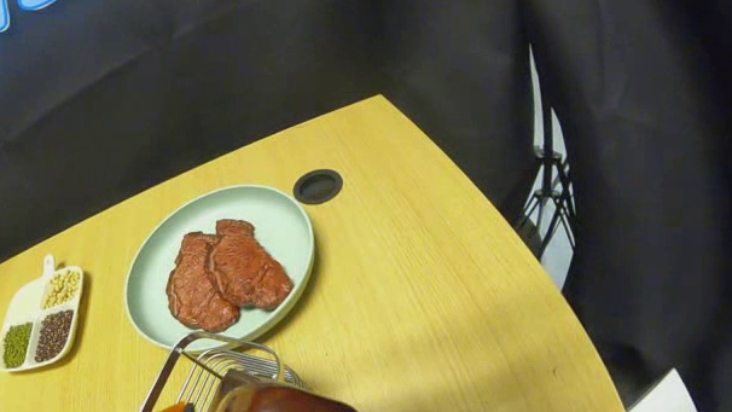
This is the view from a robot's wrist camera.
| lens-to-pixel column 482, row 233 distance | 34 centimeters |
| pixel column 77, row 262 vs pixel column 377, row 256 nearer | pixel column 377, row 256 |
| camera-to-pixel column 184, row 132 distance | 56 centimeters |
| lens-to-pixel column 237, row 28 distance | 50 centimeters |
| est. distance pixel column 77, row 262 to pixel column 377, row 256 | 39 centimeters |
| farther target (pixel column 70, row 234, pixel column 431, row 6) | pixel column 431, row 6 |
